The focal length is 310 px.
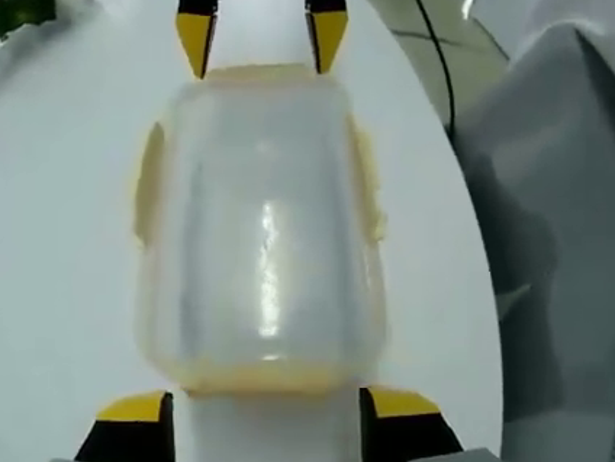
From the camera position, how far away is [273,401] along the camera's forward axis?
0.551ft

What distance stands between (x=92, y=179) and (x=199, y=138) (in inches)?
4.06

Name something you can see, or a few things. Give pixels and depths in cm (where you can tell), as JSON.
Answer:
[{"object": "white table", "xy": [12, 278], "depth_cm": 17.4}, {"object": "clear plastic container", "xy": [261, 234]}, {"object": "grey mesh chair", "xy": [592, 218]}, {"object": "black cable", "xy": [432, 37]}]

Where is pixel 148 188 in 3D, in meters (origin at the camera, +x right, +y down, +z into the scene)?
(-0.123, -0.035, 0.217)

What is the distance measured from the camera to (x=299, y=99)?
26.1 centimetres

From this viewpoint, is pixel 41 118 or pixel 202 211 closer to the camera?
pixel 202 211

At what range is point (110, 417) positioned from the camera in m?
0.065

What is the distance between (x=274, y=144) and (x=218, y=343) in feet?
0.502

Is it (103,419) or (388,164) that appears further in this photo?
(388,164)

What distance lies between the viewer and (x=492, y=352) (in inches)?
7.53

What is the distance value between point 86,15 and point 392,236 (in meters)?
0.641

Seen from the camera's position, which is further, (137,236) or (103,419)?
(137,236)

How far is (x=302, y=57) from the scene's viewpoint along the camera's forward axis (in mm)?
294

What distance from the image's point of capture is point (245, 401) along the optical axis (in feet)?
0.545

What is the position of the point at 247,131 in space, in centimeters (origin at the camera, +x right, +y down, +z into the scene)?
(-4.8, -8.3, 24.3)

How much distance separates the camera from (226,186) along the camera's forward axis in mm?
221

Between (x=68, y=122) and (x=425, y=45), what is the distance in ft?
6.955

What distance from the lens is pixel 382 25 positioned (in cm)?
34.3
